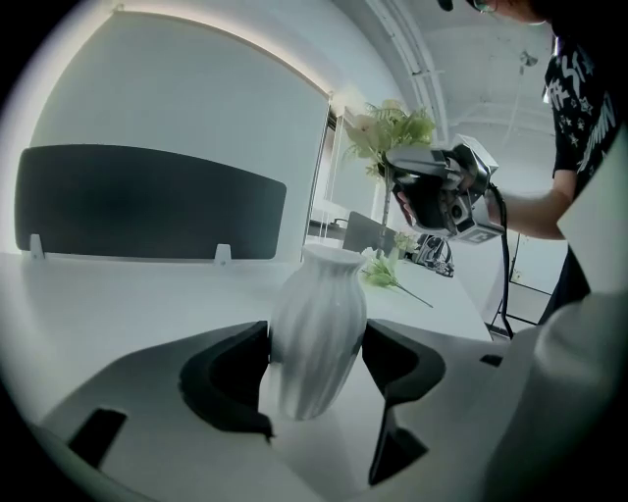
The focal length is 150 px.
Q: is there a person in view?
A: yes, part of a person can be seen on the right.
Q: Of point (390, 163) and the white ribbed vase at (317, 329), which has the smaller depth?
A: the white ribbed vase at (317, 329)
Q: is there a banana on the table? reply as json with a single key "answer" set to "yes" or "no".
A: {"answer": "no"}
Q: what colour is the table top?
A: white
